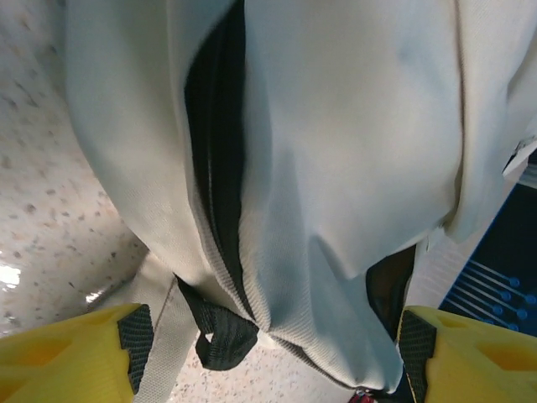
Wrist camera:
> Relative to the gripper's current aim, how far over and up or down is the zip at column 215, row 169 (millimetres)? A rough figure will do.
15mm to the left / 43mm up
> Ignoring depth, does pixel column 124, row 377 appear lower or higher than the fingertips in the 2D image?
Lower
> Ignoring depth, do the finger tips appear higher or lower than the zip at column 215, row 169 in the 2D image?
Lower
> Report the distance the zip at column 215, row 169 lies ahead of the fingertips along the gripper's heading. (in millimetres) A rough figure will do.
About 8mm
